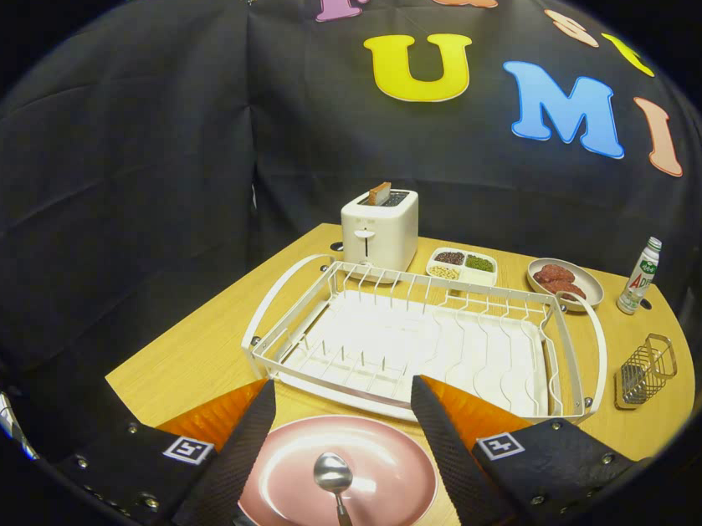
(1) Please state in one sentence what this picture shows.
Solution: The picture shows a gripper's view of a wooden table holding kitchen items, including a white dish rack, a toaster and a pink plate with a spoon.
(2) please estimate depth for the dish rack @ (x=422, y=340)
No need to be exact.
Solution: 37 cm
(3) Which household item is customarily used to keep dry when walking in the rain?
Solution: An umbrella
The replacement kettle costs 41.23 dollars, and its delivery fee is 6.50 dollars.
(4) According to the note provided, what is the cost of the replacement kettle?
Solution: 41.23 dollars
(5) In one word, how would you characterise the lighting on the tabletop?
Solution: Bright
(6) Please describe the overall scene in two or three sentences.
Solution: A wooden table stands in front of a black fabric backdrop decorated with large, colourful letters. On the table are a white dish rack, a white toaster holding bread, a divided dish of small foods, a bowl of reddish patties, a bottle and a small wire basket. In the foreground, two gripper fingers with orange parts flank a pink plate bearing a metal spoon.
